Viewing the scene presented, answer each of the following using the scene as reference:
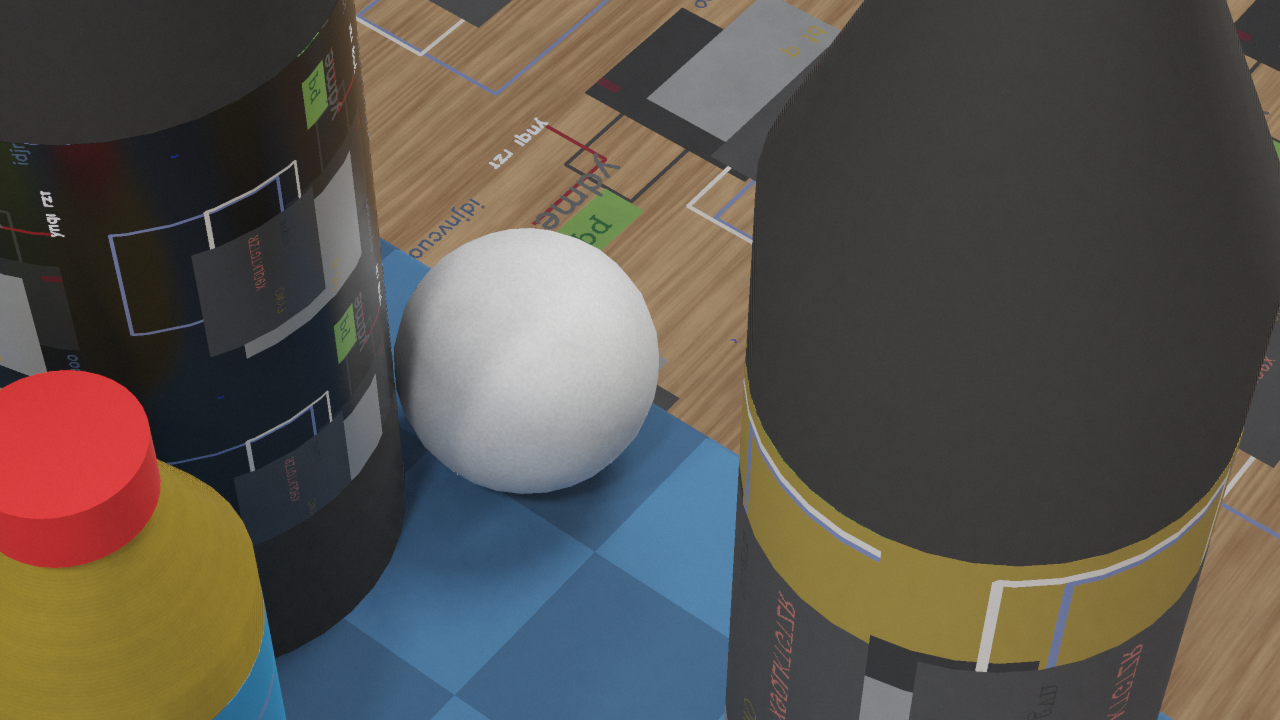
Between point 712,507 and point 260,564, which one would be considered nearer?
point 260,564

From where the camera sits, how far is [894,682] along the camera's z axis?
0.392 meters

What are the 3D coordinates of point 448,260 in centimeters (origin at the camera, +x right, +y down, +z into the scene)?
(-4.0, -2.1, 53.7)

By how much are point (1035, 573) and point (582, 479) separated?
19.1 cm

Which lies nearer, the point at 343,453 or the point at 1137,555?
the point at 1137,555

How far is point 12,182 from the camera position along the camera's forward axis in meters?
0.417

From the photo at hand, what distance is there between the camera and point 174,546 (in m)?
0.418

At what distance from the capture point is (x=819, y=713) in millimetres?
410

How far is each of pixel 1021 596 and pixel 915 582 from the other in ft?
0.050

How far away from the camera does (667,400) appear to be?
5.607 ft

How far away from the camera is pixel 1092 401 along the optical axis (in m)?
0.336

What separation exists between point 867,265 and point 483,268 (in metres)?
0.200

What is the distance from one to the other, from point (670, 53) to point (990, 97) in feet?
5.317

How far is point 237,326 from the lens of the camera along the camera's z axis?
0.454 metres

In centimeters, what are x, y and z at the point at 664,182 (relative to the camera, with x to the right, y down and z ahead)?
(1.8, -12.8, 184.0)

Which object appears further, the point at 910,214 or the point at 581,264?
the point at 581,264

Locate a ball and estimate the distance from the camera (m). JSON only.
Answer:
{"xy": [526, 361], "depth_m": 0.518}

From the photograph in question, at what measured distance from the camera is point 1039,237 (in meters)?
0.325
